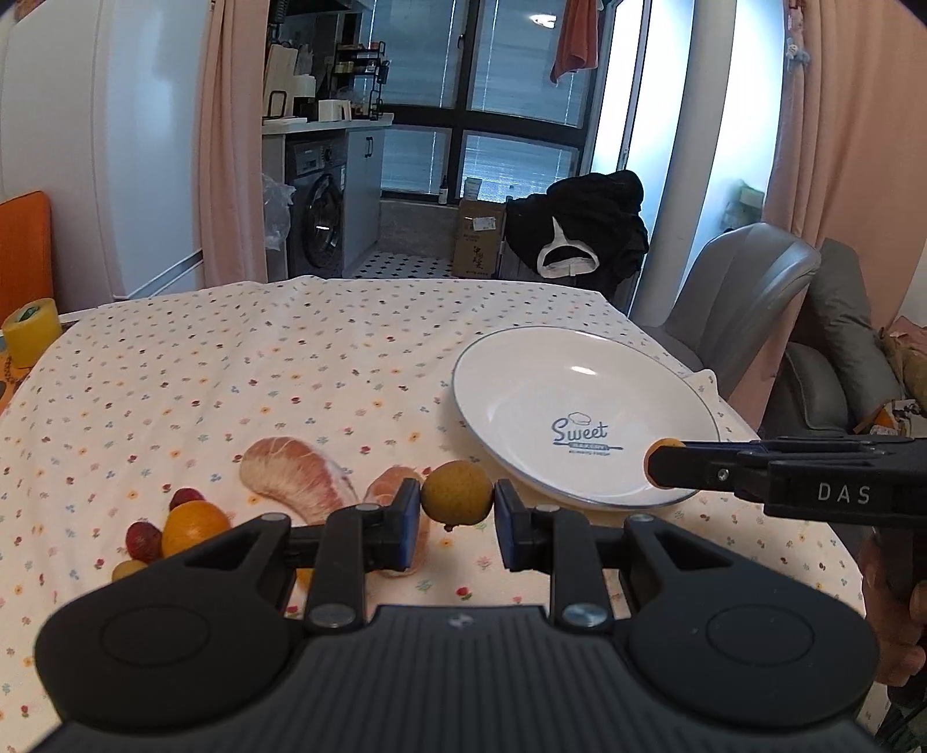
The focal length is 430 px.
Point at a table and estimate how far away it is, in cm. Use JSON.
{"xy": [289, 347], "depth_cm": 37.6}
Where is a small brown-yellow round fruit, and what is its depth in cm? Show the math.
Pixel: (456, 493)
Endpoints: (450, 461), (463, 525)
Span in the image = √((463 - 450)² + (525 - 461)²) = 65 px
Real span ≈ 2.3 cm
Distance from the camera = focal length × real span / span in the image = 430 × 2.3 / 65 = 15.2 cm
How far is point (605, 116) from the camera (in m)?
1.971
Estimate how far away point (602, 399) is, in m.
0.355
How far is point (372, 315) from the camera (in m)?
0.446
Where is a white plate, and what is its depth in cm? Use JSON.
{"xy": [521, 359], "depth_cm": 36.1}
